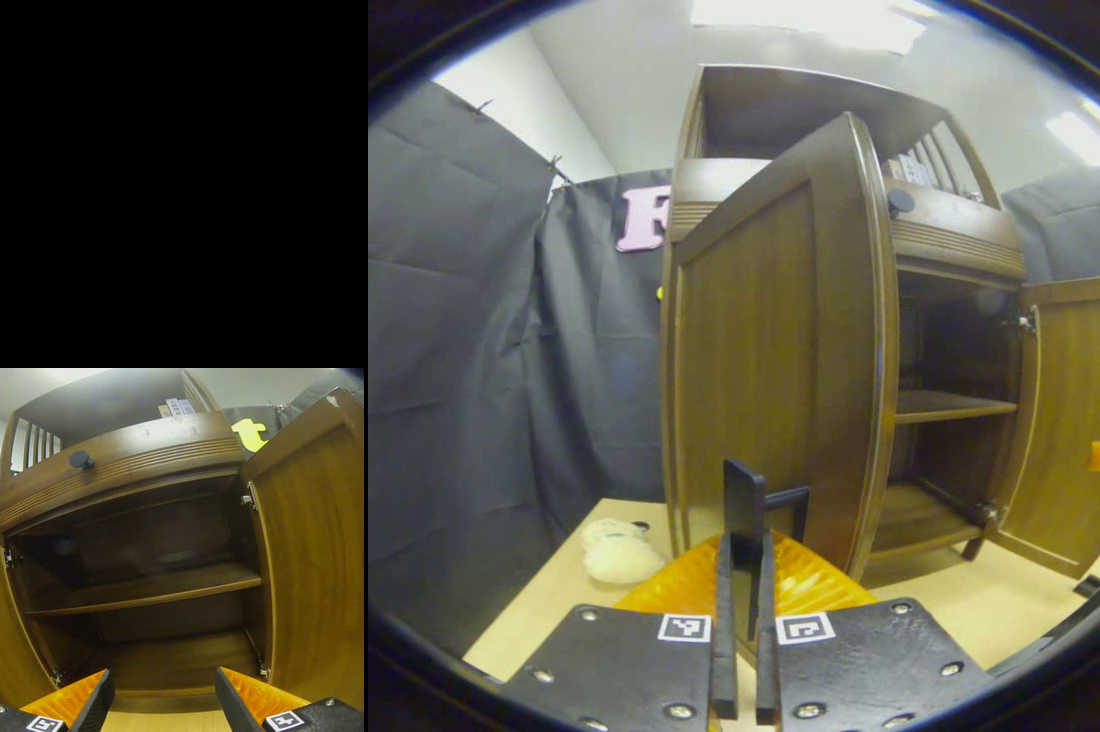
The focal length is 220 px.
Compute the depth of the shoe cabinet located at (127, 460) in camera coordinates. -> About 34.9 cm.
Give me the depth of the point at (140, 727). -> About 36.1 cm.
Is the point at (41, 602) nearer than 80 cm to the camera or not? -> Yes.
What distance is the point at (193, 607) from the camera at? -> About 74.5 cm.
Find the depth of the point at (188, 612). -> About 74.6 cm.
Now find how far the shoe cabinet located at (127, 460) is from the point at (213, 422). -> About 18.8 cm.
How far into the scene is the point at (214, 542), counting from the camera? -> About 69.9 cm.
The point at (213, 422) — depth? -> About 34.4 cm.
